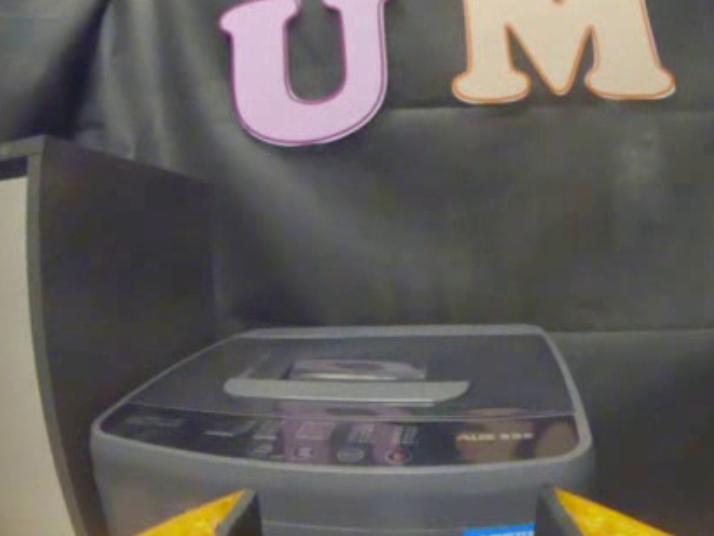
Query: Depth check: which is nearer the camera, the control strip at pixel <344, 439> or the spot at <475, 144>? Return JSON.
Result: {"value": "control strip at pixel <344, 439>"}
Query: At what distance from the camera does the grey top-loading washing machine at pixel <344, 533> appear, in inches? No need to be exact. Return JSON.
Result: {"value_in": 13}
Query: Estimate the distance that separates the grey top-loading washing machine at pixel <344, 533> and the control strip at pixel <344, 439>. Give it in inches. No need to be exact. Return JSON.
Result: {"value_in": 3}
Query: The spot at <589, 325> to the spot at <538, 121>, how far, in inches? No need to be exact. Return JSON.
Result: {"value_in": 13}
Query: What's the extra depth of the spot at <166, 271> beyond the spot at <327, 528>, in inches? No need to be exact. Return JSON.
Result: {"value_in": 9}
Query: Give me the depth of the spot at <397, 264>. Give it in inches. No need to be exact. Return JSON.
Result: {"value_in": 32}
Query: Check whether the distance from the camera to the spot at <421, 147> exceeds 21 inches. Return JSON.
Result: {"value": true}
